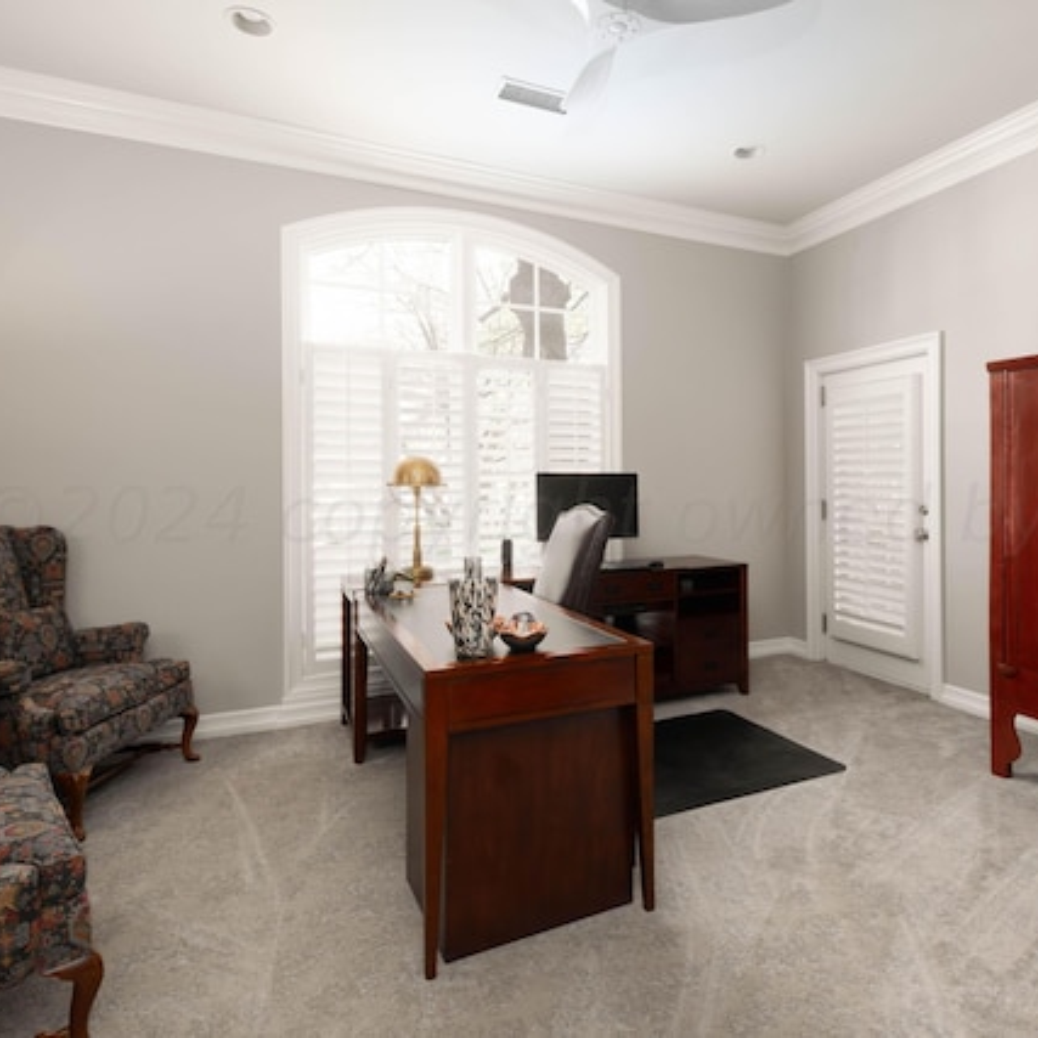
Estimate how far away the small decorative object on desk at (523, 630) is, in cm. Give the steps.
Endpoints: (494, 629), (547, 630)
Real span ≈ 14.9 cm
Apparent span = √((547 - 494)² + (630 - 629)²) = 53 px
Focal length ≈ 730 px
Depth = focal length · real span / apparent span = 730 · 14.9 / 53 = 205.2 cm
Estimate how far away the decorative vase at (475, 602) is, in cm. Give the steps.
Endpoints: (473, 556), (471, 659)
Real span ≈ 29.0 cm
Apparent span = √((473 - 471)² + (659 - 556)²) = 103 px
Depth = focal length · real span / apparent span = 730 · 29.0 / 103 = 205.5 cm
